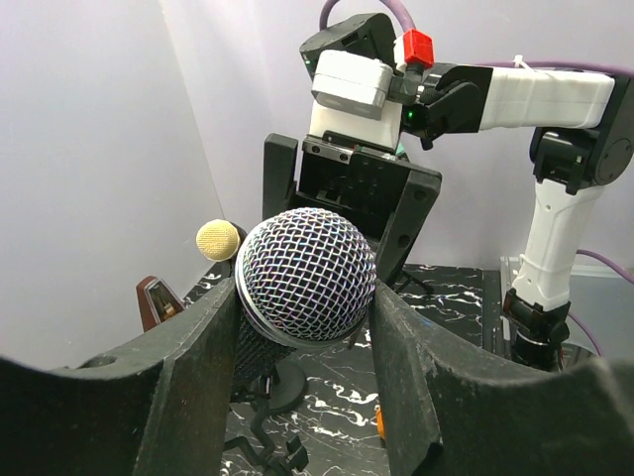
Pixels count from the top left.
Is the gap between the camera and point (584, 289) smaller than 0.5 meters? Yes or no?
no
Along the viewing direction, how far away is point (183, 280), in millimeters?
1010 millimeters
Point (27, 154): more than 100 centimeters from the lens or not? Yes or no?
no
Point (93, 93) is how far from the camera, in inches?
29.0 inches
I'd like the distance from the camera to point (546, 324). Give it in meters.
0.581 meters
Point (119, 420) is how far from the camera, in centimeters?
3.1 centimeters
